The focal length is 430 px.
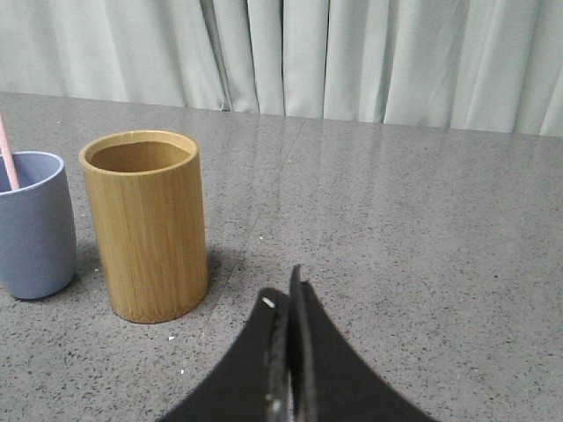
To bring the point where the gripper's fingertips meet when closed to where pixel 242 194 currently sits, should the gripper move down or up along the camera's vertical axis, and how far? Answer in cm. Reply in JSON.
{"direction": "up", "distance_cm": 3.9}

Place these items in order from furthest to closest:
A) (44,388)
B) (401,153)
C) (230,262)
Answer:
(401,153) → (230,262) → (44,388)

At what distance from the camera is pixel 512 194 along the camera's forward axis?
0.54 meters

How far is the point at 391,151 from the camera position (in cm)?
65.5

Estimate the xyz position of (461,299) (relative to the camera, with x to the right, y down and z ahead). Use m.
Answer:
(0.155, 0.083, 0.369)

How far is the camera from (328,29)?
2.362 feet

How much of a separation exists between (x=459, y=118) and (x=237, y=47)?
1.320 ft

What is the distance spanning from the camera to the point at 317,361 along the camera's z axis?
7.7 cm

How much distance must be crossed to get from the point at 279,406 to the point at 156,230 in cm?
24.9

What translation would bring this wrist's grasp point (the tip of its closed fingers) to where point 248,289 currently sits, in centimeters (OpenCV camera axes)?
(-2.9, 4.5, 25.9)

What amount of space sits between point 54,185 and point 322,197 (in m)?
0.29

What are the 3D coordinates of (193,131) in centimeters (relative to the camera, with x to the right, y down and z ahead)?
(-14.0, -11.5, 72.0)

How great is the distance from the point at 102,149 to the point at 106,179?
57mm

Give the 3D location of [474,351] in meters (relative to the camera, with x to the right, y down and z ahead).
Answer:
(0.143, 0.110, 0.320)

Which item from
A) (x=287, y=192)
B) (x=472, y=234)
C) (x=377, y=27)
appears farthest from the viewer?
(x=377, y=27)

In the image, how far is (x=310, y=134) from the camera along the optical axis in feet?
2.35

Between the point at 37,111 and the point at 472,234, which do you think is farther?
the point at 37,111

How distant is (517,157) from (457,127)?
135 mm

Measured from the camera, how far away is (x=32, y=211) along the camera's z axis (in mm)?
320

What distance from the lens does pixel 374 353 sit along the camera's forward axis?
316mm

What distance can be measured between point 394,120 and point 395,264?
423 millimetres

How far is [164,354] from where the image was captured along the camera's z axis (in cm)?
31.2

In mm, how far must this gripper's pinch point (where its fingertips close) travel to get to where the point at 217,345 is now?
223

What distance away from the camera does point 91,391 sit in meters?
0.28

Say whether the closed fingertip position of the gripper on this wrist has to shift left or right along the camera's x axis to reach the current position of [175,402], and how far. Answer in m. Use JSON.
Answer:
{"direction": "left", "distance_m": 0.069}

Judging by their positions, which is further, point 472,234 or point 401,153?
point 401,153

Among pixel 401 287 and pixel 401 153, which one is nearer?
pixel 401 287
